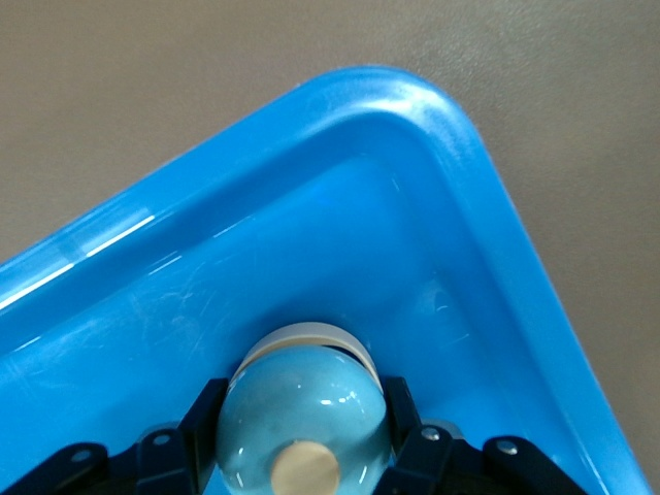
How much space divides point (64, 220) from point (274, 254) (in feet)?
0.269

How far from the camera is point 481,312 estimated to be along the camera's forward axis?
0.459 ft

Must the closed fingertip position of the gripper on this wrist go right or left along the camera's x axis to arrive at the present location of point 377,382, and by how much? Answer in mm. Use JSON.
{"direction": "right", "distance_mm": 27}

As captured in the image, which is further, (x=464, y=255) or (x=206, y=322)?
(x=206, y=322)

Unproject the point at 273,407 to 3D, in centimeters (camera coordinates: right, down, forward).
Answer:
(-1.8, 4.8, 12.0)

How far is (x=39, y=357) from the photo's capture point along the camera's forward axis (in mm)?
157

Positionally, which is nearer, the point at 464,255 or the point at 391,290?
the point at 464,255

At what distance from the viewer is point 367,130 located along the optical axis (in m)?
0.121

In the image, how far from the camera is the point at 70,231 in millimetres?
118

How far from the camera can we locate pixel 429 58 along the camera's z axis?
139 mm

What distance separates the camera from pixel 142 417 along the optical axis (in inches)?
6.32

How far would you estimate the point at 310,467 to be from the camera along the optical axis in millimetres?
114

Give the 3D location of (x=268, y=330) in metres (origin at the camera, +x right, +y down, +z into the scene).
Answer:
(-0.025, 0.031, 0.153)

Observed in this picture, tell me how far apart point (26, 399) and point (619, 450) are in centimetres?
21.8

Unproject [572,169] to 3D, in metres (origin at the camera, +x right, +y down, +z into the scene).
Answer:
(0.087, -0.029, 0.144)

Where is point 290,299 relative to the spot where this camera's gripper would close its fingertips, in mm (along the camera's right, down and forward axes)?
(-5, -41, -13)

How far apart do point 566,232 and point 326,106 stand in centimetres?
10.1

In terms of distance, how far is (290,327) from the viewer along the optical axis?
5.92 inches

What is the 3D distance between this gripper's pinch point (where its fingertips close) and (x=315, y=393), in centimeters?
4.6

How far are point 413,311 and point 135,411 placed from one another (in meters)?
0.118

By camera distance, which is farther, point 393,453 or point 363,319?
point 363,319

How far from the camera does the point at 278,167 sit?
122 millimetres

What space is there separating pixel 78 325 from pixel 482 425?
6.43 inches

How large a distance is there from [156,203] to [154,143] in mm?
41
